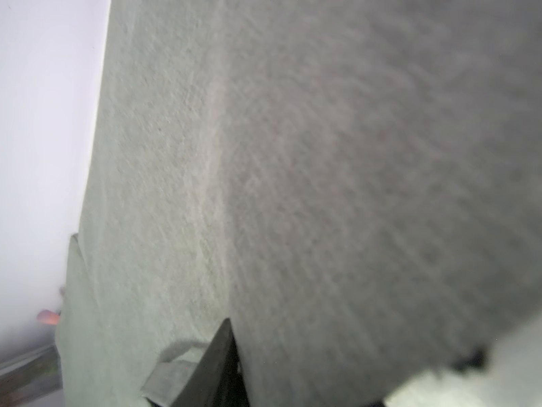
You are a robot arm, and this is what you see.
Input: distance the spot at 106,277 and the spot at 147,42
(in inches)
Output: That's roughly 8.6 inches.
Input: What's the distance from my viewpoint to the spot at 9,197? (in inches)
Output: That's 15.6 inches.
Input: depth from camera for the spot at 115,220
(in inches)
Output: 8.3 inches, roughly.
